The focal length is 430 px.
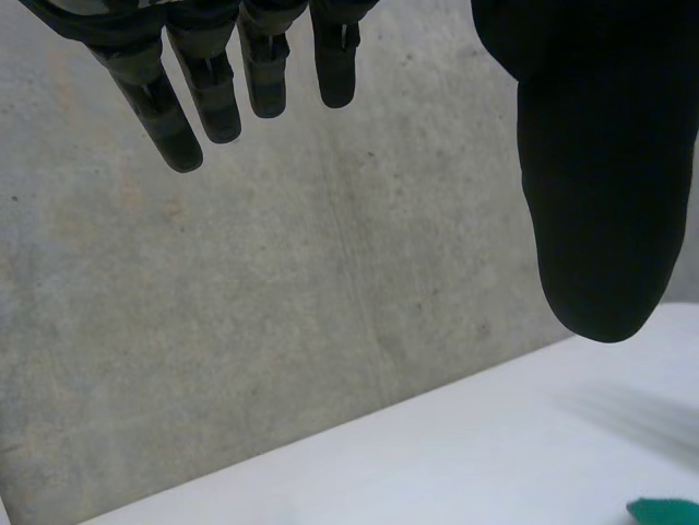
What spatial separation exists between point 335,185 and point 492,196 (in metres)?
0.29

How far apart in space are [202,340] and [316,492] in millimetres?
276

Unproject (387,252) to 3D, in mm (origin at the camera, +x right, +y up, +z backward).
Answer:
(62, 24, -733)

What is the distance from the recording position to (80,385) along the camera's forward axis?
61.2 cm

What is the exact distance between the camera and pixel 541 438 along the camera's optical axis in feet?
1.78

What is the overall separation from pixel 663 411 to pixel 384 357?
0.39 metres

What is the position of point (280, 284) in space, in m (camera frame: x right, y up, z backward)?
(-0.112, -0.030, -0.686)

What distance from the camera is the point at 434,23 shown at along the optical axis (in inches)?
29.19

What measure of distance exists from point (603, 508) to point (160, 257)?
624 millimetres

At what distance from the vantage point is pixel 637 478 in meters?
0.43

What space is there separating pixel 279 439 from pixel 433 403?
10.21 inches

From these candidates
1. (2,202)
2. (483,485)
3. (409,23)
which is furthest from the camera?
(409,23)

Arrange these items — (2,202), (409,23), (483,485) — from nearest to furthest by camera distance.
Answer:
(483,485) → (2,202) → (409,23)

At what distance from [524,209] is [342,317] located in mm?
402

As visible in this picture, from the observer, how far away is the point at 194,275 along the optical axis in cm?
65.0

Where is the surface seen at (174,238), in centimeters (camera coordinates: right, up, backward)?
(-26.4, 4.1, -64.0)

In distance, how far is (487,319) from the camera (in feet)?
2.59

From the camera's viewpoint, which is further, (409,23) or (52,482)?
(409,23)

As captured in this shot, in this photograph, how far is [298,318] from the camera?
696 mm

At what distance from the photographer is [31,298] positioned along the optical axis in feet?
1.94

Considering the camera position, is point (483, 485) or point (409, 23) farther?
point (409, 23)

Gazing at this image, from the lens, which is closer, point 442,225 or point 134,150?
point 134,150

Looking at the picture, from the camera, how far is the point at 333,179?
0.70 meters
